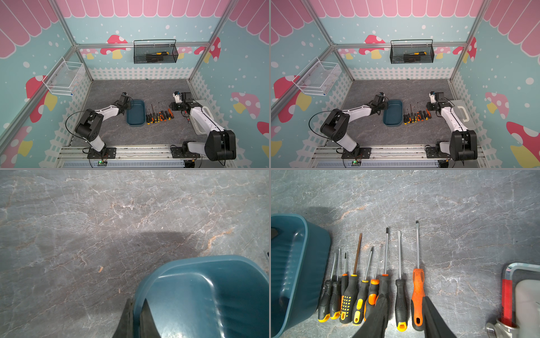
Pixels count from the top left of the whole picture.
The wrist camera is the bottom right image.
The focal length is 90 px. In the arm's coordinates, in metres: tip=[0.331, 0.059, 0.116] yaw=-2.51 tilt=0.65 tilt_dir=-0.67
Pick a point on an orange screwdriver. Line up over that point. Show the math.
Orange screwdriver: pixel (418, 286)
Where the gripper would land: (413, 287)
Gap right in the image ≈ 0.009 m
Gap up in the image ≈ 0.004 m
Image right, in the arm's axes = (cos(yaw), sin(yaw)) = (cos(-2.51), sin(-2.51)) = (-0.807, -0.590)
Image up, in the arm's axes = (-sin(yaw), cos(yaw)) = (0.590, -0.807)
Move = gap right × image right + gap up × image up = 0.009 × (-0.807, -0.590) + 0.004 × (0.590, -0.807) = (-0.005, -0.009) m
Goal = tip + move = (0.331, 0.059) + (-0.005, -0.009) = (0.326, 0.050) m
Length of the move = √((-0.005)² + (-0.009)²) = 0.010 m
Already lined up (within 0.02 m)? 0.010 < 0.02, so yes
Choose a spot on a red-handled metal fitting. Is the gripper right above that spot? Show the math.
Red-handled metal fitting: pixel (506, 296)
Where the gripper would land: (413, 287)
Gap right in the image ≈ 0.153 m
Gap up in the image ≈ -0.008 m
Image right, in the arm's axes = (cos(yaw), sin(yaw)) = (cos(-2.51), sin(-2.51)) = (-0.807, -0.590)
Image up, in the arm's axes = (-sin(yaw), cos(yaw)) = (0.590, -0.807)
Move = gap right × image right + gap up × image up = 0.153 × (-0.807, -0.590) + (-0.008) × (0.590, -0.807) = (-0.128, -0.084) m
Goal = tip + move = (0.331, 0.059) + (-0.128, -0.084) = (0.203, -0.025) m
Length of the move = √((-0.128)² + (-0.084)²) = 0.153 m
Lined up (within 0.02 m)? 0.153 ≥ 0.02, so no
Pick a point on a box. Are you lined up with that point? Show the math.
Box: pixel (300, 264)
Where the gripper would land: (413, 287)
Gap right in the image ≈ -0.222 m
Gap up in the image ≈ 0.040 m
Image right, in the arm's axes = (cos(yaw), sin(yaw)) = (cos(-2.51), sin(-2.51)) = (-0.807, -0.590)
Image up, in the arm's axes = (-sin(yaw), cos(yaw)) = (0.590, -0.807)
Move = gap right × image right + gap up × image up = -0.222 × (-0.807, -0.590) + 0.040 × (0.590, -0.807) = (0.203, 0.099) m
Goal = tip + move = (0.331, 0.059) + (0.203, 0.099) = (0.534, 0.158) m
Length of the move = √(0.203² + 0.099²) = 0.226 m
Lined up (within 0.02 m)? 0.226 ≥ 0.02, so no
